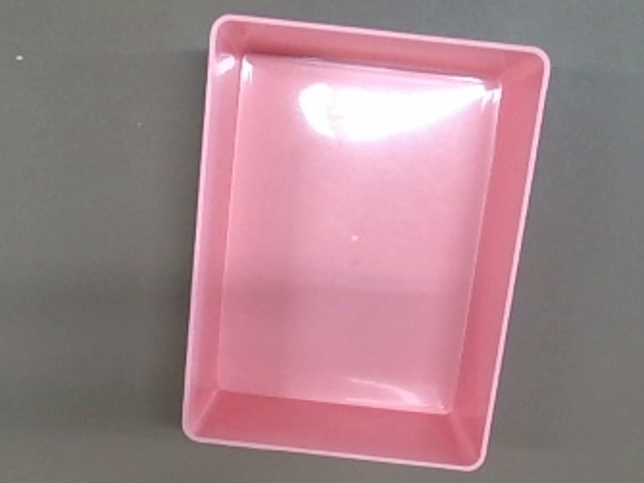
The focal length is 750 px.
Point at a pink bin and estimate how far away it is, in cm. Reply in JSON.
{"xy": [354, 428], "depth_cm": 63.7}
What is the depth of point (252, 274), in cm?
66.0
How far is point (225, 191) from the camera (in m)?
0.624
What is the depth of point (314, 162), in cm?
63.5
